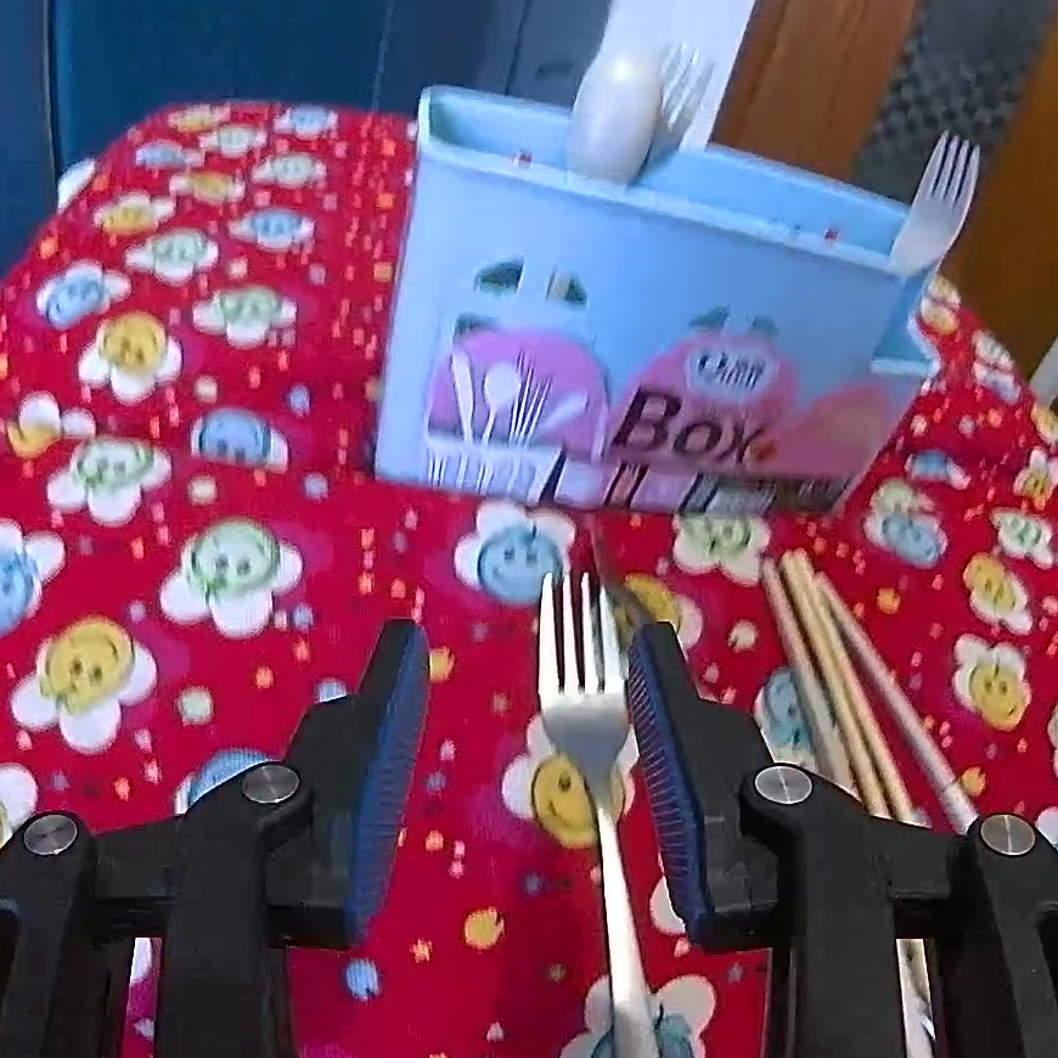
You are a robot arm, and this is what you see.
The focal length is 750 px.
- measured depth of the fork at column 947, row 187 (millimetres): 240
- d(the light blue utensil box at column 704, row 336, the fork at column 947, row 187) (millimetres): 128
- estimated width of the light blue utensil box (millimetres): 124
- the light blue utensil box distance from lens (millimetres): 212
